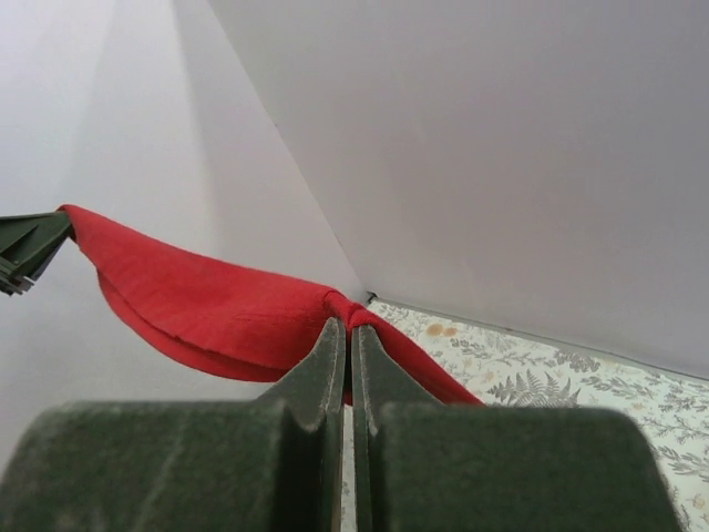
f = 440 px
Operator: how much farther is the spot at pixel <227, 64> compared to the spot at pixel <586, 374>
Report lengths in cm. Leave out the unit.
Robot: 15.0
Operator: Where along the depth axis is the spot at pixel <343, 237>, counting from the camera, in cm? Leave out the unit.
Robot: 113.5
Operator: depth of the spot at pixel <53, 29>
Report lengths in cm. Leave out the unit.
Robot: 70.0
